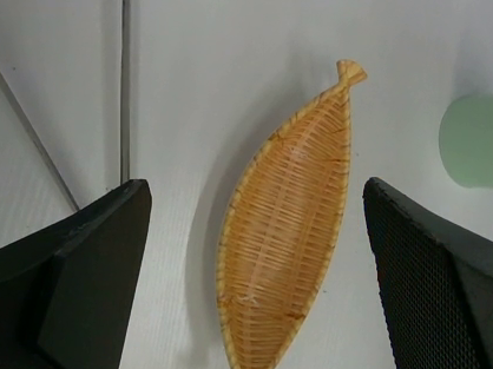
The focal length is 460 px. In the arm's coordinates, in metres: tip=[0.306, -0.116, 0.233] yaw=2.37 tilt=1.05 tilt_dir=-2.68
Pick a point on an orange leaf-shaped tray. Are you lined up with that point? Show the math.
Orange leaf-shaped tray: at (284, 215)
Going straight down, the gripper lands at: (111, 179)
Error right in the image ≈ 0.146 m
Error up in the image ≈ -0.032 m
Image right, in the arm's axes = (cos(yaw), sin(yaw)) = (cos(2.37), sin(2.37)) = (-0.717, 0.697)
Image up, in the arm's axes = (-sin(yaw), cos(yaw)) = (-0.697, -0.717)
Move = error right × image right + error up × image up = 0.146 × (-0.717, 0.697) + (-0.032) × (-0.697, -0.717) = (-0.082, 0.125) m
New position = tip + move = (0.306, -0.116) + (-0.082, 0.125) = (0.224, 0.009) m
Length of the move = √((-0.082)² + 0.125²) = 0.149 m
Lined up (within 0.02 m)? 0.149 ≥ 0.02, so no
